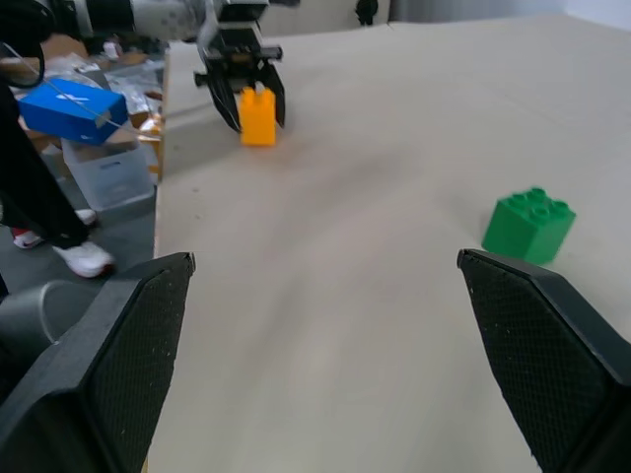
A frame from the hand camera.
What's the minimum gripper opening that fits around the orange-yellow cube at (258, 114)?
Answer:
3.2 centimeters
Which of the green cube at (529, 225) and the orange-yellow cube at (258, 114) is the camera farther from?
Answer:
the orange-yellow cube
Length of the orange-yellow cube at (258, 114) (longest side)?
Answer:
4.9 centimeters
